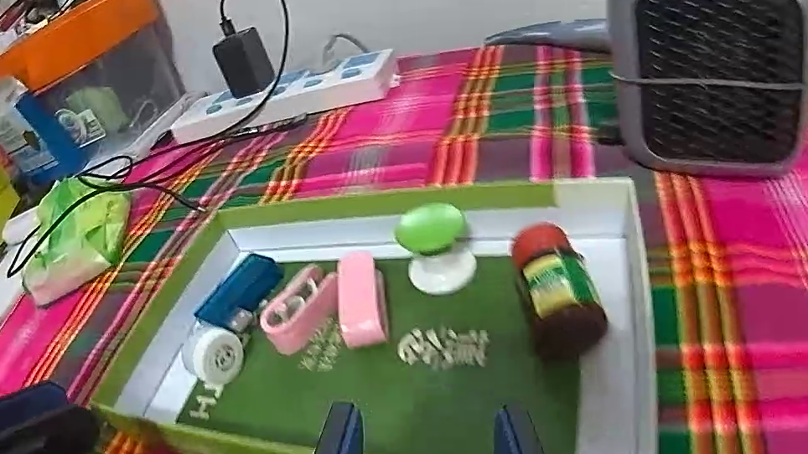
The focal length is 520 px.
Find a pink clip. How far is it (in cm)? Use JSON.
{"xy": [308, 299], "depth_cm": 26.2}
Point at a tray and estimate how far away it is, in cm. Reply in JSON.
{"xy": [144, 394], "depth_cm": 24.0}
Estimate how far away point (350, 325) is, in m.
0.22
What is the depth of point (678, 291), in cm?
21.5
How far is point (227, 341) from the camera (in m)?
0.23
